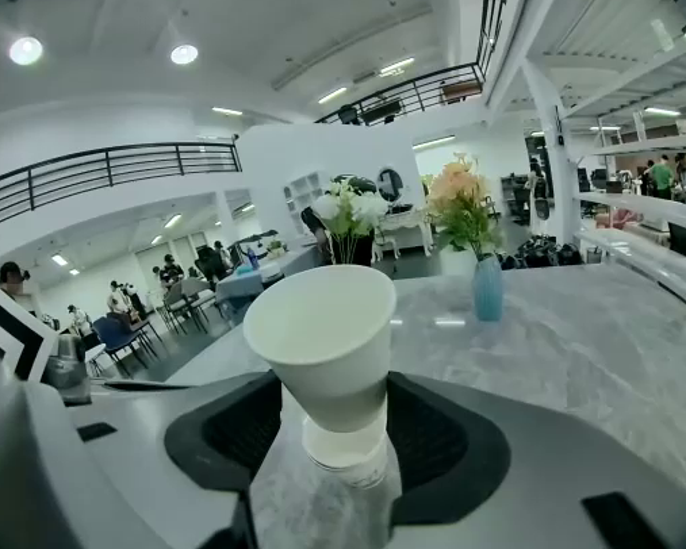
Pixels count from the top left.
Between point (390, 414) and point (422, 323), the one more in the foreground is point (390, 414).
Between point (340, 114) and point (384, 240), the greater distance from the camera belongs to point (340, 114).
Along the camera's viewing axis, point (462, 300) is 44.0 cm out.
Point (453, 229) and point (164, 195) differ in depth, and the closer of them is point (453, 229).
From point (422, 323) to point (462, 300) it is 12.3 cm.
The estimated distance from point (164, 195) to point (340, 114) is 453.7 cm.
